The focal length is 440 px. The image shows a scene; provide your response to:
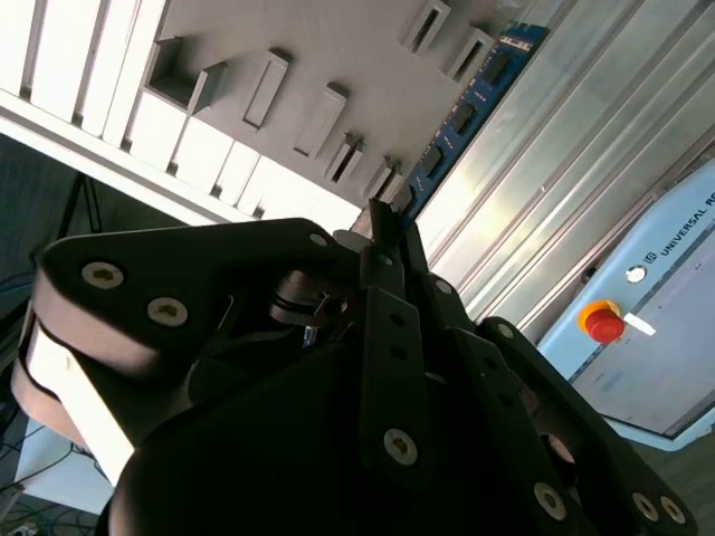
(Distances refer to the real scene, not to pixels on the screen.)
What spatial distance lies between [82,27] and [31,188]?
1174mm

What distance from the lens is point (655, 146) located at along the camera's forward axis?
0.347 metres

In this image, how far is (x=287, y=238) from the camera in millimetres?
111

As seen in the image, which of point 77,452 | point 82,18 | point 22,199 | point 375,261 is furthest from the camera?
point 77,452

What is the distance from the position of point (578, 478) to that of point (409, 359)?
0.048 metres

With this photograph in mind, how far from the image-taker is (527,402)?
11.2 centimetres

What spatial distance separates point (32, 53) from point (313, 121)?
0.213 metres

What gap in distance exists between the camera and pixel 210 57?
317mm

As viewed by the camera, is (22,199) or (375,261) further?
(22,199)

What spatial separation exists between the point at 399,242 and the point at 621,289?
1.025ft

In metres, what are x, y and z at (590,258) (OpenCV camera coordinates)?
(0.213, -0.005, 0.399)

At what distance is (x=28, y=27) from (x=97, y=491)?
196.1 centimetres

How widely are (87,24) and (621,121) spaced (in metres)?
0.402

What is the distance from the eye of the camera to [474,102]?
5.83 inches

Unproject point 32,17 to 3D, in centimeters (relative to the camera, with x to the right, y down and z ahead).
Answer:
(-23.0, -17.6, 31.2)

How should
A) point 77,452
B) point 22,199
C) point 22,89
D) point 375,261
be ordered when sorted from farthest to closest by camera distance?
point 77,452
point 22,199
point 22,89
point 375,261

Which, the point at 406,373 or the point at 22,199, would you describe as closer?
the point at 406,373

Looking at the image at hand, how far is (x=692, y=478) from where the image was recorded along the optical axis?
6.537 feet

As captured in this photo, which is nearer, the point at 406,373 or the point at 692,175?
the point at 406,373

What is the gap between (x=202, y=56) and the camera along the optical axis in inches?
12.46

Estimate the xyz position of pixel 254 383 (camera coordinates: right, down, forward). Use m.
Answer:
(-0.017, 0.020, 0.073)

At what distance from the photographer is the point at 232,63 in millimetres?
318

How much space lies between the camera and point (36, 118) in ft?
1.144
